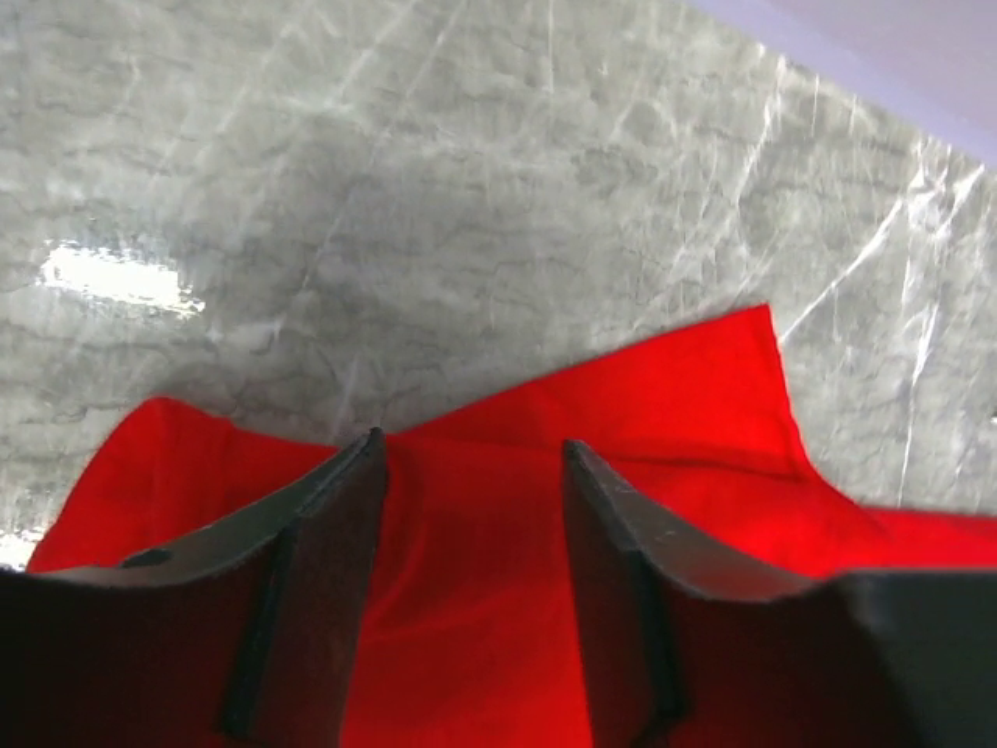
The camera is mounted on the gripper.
In which direction and by how much should the end effector translate sideways to align with the red cloth at (469, 661), in cm? -> left: 0.1
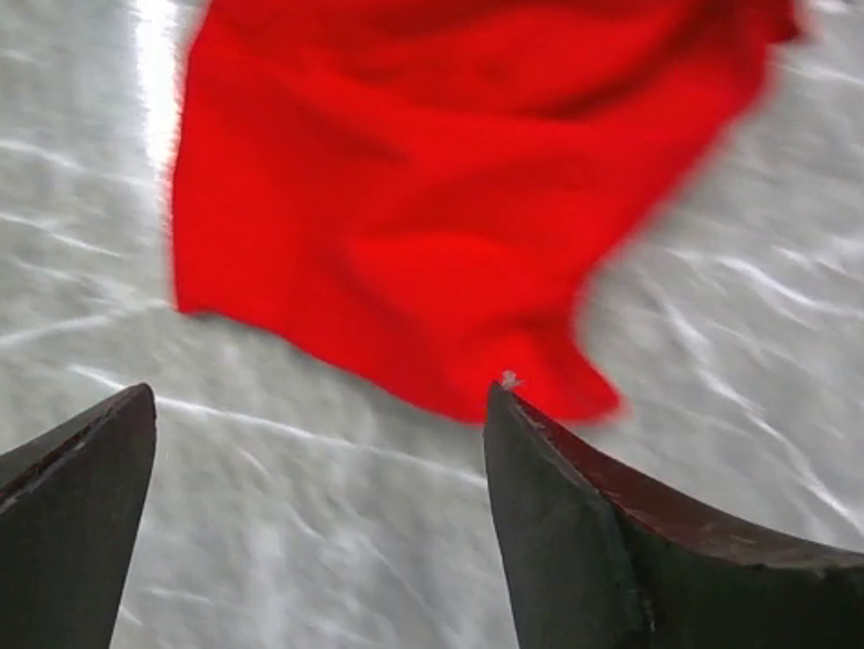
In which direction and by how much should the end effector translate sideways to align with the cloth at (455, 81), in cm? -> right: 4.2
